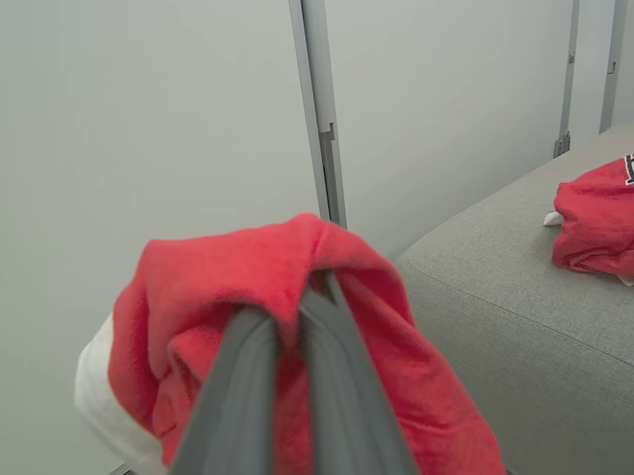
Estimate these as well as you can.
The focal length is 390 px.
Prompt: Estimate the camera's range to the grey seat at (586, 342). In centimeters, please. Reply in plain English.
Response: Looking through the camera, the grey seat at (586, 342) is about 40.1 centimetres away.

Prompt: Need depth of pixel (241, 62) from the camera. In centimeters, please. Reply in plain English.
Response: The distance from the camera to pixel (241, 62) is 59.3 centimetres.

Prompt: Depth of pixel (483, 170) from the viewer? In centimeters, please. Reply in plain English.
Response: Pixel (483, 170) appears at a camera distance of 115.6 centimetres.

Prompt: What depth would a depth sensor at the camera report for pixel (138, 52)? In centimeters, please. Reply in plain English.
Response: Pixel (138, 52) has a depth from the camera of 49.2 centimetres.

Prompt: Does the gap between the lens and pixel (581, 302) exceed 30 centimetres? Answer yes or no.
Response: yes

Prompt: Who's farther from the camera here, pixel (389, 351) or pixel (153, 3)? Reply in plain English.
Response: Measured from the camera, the farther of pixel (389, 351) and pixel (153, 3) is pixel (153, 3).

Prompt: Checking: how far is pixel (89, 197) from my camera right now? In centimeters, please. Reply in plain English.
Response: Looking through the camera, pixel (89, 197) is about 50.3 centimetres away.

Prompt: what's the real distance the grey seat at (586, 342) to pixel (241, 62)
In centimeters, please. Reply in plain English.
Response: A straight line from the grey seat at (586, 342) to pixel (241, 62) would be 57.9 centimetres long.

